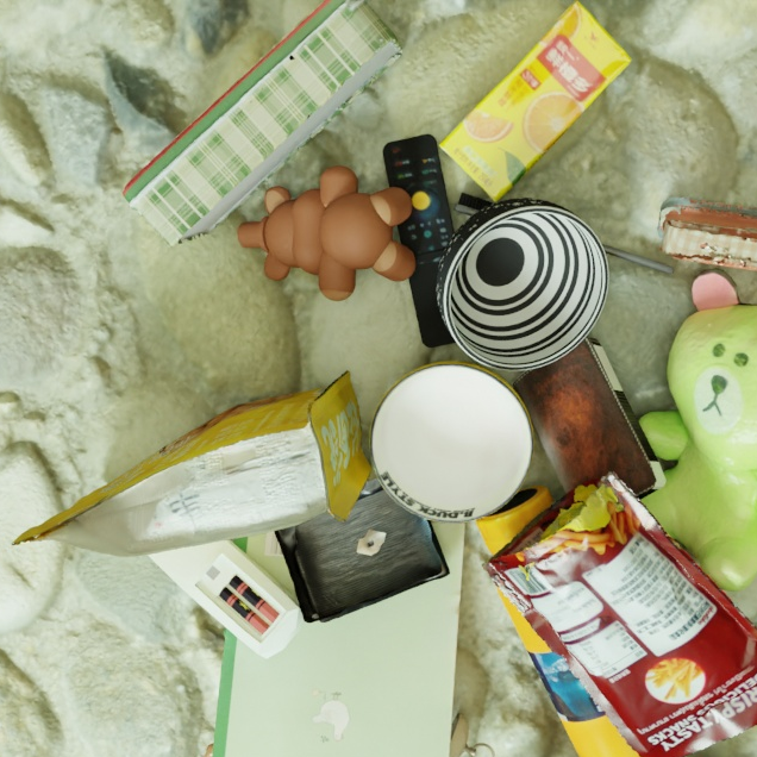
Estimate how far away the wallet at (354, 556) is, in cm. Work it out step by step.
Endpoints: (291, 579), (432, 524)
True size ~ 11.5 cm
Size in pixels = sqrt((432 - 291)**2 + (579 - 524)**2) = 151 px
Focal length ~ 1090 px
Depth = focal length * true size / size in pixels = 1090 * 11.5 / 151 = 83.0 cm
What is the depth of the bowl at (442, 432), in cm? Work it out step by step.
Endpoints: (370, 440), (534, 440)
True size ~ 12.0 cm
Size in pixels = 534 - 370 = 164 px
Depth = focal length * true size / size in pixels = 1090 * 12.0 / 164 = 79.8 cm
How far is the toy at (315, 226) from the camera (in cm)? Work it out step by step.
Endpoints: (243, 247), (406, 247)
True size ~ 11.7 cm
Size in pixels = 406 - 243 = 163 px
Depth = focal length * true size / size in pixels = 1090 * 11.7 / 163 = 78.2 cm
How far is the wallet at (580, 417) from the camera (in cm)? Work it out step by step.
Endpoints: (568, 353), (640, 497)
True size ~ 11.6 cm
Size in pixels = sqrt((640 - 568)**2 + (497 - 353)**2) = 161 px
Depth = focal length * true size / size in pixels = 1090 * 11.6 / 161 = 78.5 cm
